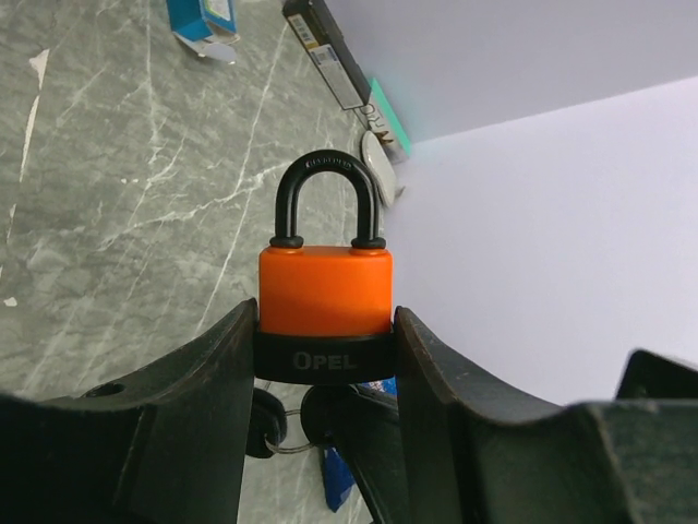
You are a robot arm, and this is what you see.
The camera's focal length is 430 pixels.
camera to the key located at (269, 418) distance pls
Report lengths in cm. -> Estimated at 14.7 centimeters.
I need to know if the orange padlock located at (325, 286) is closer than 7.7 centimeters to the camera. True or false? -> false
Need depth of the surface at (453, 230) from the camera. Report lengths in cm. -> 80.0 centimeters from the camera.
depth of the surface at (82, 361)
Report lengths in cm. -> The depth is 29.0 centimeters.
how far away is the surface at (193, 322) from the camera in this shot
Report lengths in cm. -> 38.1 centimeters from the camera.
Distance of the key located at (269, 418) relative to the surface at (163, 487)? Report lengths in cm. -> Just about 8.2 centimeters.
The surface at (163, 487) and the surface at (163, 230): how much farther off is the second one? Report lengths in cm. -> Close to 29.5 centimeters.
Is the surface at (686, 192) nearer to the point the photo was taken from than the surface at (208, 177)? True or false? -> false
